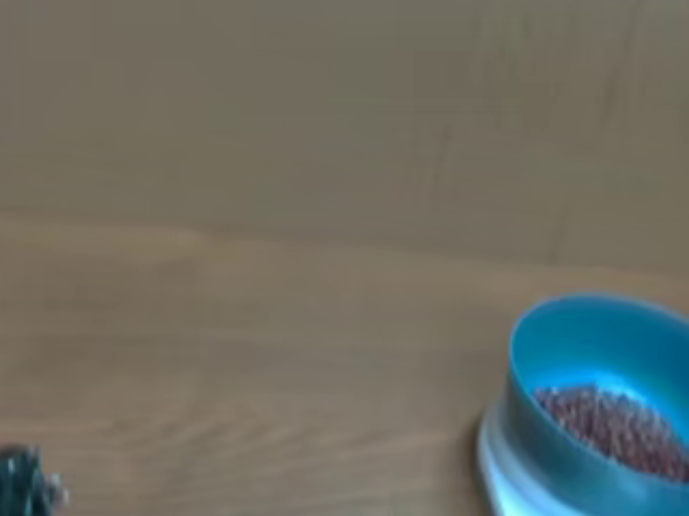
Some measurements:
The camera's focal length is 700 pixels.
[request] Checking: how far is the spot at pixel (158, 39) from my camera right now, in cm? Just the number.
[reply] 58.7
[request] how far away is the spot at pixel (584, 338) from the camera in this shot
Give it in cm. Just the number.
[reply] 48.7
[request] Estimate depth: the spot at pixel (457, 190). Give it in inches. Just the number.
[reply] 26.6
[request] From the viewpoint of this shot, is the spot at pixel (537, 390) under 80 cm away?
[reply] Yep
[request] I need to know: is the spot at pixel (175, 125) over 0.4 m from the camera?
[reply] Yep
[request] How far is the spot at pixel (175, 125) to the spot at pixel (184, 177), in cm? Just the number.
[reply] 5.0
